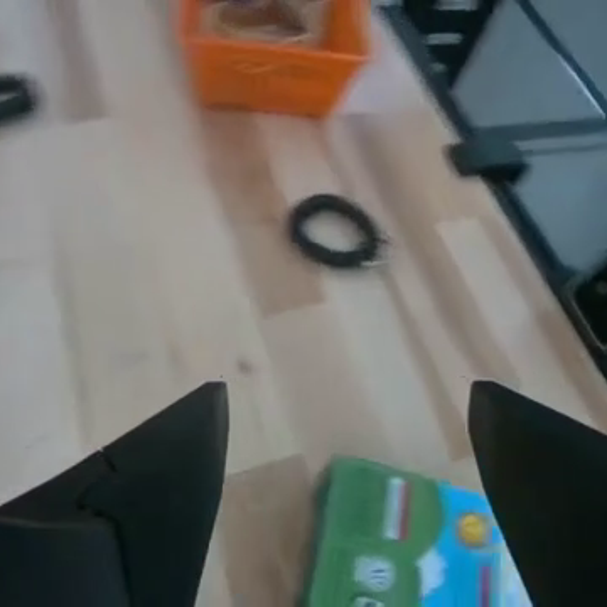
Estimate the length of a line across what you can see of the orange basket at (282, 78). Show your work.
Real size ≈ 10.5 cm
Opposite edges: (186, 58), (366, 58)
Size in the image = 366 - 186 = 180 px
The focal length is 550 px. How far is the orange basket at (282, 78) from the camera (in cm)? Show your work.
Depth = focal length · real size / size in the image = 550 · 10.5 / 180 = 32.1 cm
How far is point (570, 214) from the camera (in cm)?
160.7
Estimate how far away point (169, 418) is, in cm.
8.5
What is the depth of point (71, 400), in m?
0.245
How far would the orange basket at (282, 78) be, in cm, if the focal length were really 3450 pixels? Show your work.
Depth = focal length · real size / size in the image = 3450 · 10.5 / 180 = 201.2 cm
